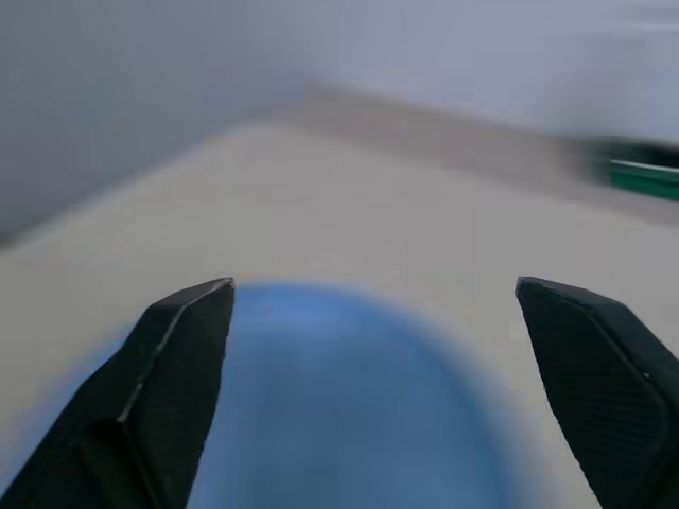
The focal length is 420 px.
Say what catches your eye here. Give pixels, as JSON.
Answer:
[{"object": "plate", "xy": [341, 415]}]

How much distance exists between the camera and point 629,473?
0.207 feet

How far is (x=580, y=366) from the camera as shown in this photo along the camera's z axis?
0.07 meters

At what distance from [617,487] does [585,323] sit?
2.6 cm

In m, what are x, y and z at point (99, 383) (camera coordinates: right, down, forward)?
(-0.035, 0.019, 0.061)

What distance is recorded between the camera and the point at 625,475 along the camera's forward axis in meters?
0.06

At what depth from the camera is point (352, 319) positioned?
22.8 cm

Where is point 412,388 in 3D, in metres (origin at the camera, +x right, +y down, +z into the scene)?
(0.035, 0.062, 0.197)

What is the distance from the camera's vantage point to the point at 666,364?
2.45 inches

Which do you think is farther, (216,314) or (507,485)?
(507,485)

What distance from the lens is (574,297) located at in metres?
0.08

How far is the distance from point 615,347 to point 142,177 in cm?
39.1

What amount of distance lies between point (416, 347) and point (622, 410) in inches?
5.92

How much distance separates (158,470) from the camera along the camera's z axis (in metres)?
0.06

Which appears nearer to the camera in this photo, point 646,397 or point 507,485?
point 646,397

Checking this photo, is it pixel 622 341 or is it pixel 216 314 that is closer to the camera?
pixel 622 341

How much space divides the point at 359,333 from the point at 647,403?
0.17 metres

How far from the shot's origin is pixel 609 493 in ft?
0.22
